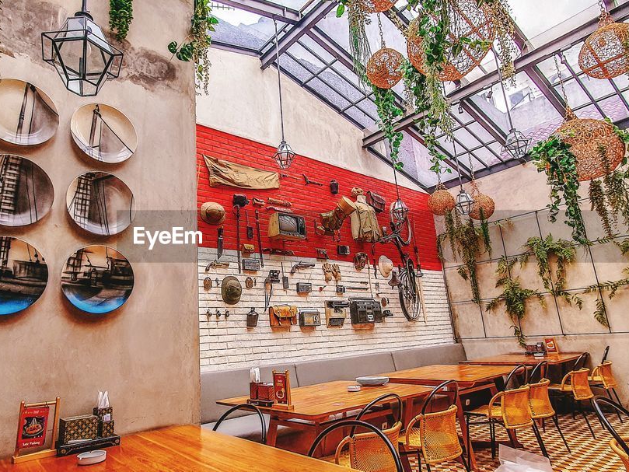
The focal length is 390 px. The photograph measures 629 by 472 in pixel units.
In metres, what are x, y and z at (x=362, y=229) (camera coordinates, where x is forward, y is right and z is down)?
(6.83, 0.77, -0.11)

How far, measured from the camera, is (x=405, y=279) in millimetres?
7608

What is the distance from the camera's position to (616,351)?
6825mm

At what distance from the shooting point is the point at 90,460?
144cm

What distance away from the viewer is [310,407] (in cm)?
294

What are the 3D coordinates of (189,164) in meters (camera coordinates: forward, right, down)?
(2.69, -0.92, -0.52)

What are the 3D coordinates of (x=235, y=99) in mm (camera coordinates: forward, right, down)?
(5949, -1273, -2140)

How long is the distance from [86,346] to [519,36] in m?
6.94

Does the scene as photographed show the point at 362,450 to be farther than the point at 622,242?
No

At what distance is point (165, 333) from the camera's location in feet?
7.48

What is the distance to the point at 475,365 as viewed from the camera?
5807 millimetres

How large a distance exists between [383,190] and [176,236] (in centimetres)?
615

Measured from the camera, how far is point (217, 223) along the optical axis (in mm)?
4933

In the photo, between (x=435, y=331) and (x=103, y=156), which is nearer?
(x=103, y=156)

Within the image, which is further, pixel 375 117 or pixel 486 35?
pixel 375 117

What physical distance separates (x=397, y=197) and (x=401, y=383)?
3948 mm

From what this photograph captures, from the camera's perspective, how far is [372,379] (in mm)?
4109

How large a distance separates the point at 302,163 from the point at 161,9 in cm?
403

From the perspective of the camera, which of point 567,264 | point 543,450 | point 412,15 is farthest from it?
point 567,264

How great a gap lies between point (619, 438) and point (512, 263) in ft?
21.2

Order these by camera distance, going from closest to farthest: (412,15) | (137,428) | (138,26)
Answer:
1. (137,428)
2. (138,26)
3. (412,15)

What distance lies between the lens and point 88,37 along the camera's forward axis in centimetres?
170

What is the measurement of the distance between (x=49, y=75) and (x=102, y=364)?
5.74 ft
